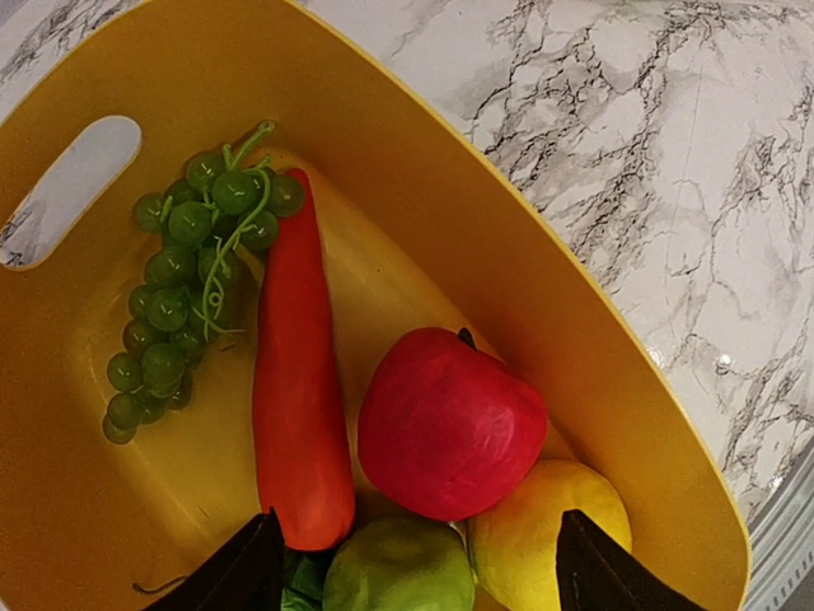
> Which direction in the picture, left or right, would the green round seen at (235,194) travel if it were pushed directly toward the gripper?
right
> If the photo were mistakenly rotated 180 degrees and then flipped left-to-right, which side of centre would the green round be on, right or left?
left
